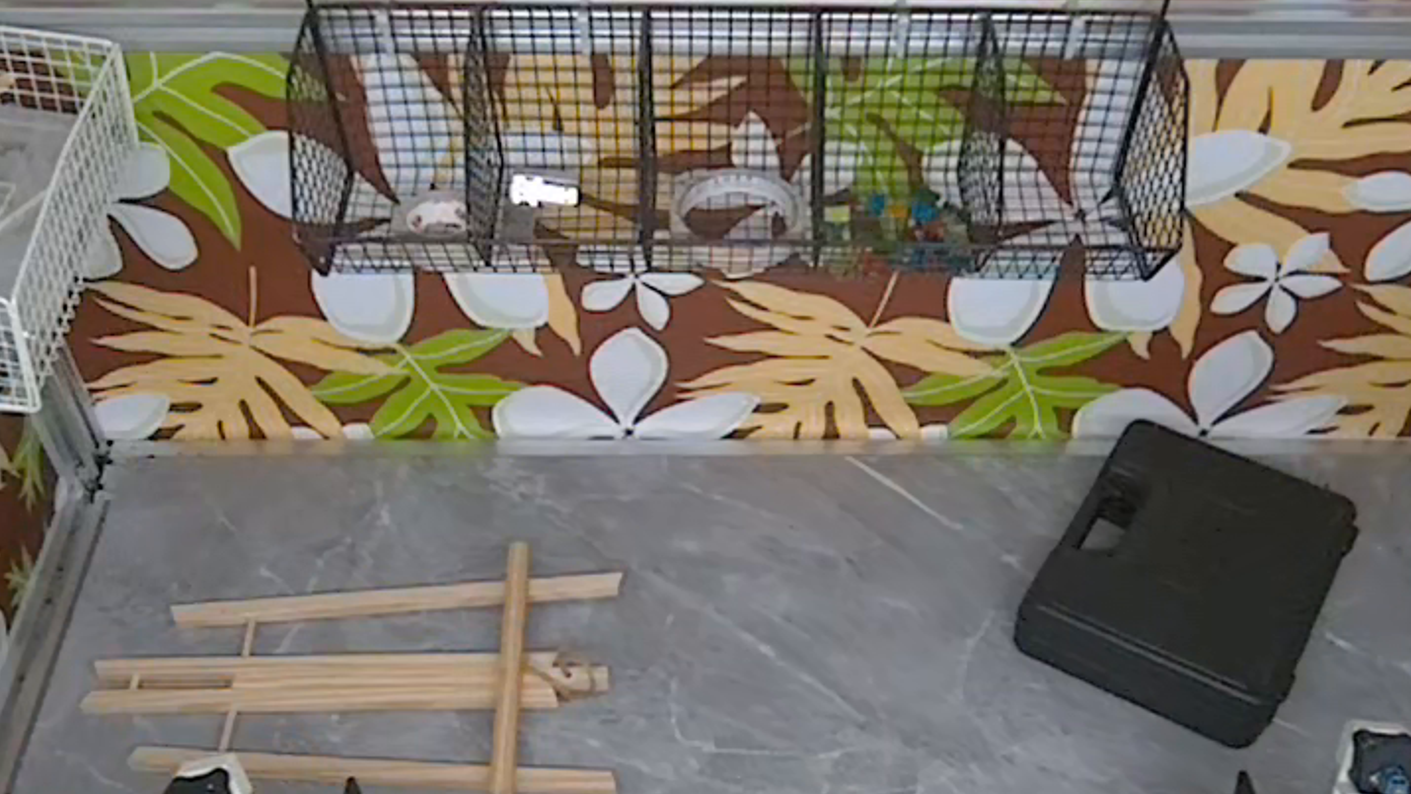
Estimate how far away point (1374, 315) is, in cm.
116.3
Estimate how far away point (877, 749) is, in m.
1.055
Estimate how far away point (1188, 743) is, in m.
1.051
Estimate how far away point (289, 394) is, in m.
1.229
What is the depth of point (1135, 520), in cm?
111.3
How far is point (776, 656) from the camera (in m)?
1.098
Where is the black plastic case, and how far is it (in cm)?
(1185, 552), 109.6 cm
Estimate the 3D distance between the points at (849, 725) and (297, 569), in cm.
45.5
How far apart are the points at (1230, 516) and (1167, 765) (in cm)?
20.9
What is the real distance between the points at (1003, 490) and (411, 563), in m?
0.492
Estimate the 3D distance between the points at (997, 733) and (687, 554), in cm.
28.7
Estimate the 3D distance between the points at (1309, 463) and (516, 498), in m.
0.678
